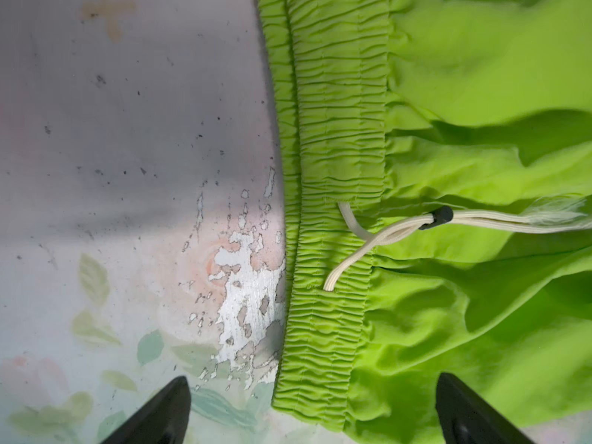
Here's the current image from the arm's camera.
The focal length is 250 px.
Figure out the distance from the fingertips to the pale drawstring. (Unit: millimetres)
=> 159 mm
